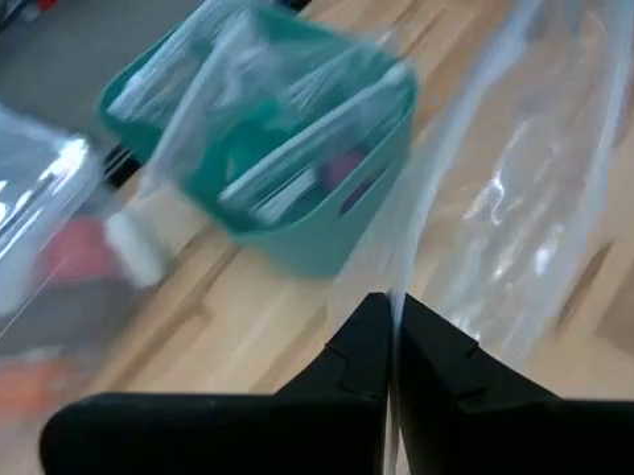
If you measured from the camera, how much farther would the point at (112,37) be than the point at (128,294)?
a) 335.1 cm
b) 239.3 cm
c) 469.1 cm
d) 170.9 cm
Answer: d
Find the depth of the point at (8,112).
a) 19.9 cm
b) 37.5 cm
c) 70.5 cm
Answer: b
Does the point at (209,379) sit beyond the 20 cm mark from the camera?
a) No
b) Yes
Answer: b
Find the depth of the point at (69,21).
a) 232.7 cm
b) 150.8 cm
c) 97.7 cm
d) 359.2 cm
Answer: a
